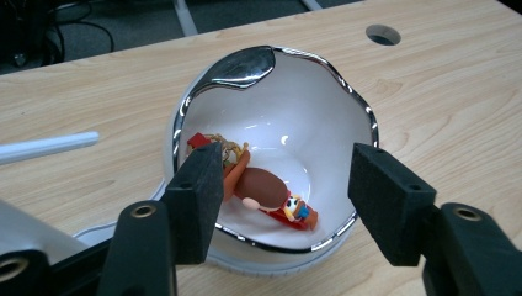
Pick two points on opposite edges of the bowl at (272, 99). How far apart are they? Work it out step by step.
Actual size ≈ 15.7 cm
Edge pixels: (233, 271), (297, 50)
Size in pixels = √((297 - 233)² + (271 - 50)²) = 230 px
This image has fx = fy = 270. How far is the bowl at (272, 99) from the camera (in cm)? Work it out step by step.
Distance from the camera = focal length × actual size / size in pixels = 270 × 15.7 / 230 = 18.4 cm
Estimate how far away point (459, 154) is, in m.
0.268
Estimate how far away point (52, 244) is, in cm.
12.9
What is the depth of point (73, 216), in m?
0.212
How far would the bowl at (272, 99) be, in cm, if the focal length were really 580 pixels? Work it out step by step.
Distance from the camera = focal length × actual size / size in pixels = 580 × 15.7 / 230 = 39.6 cm
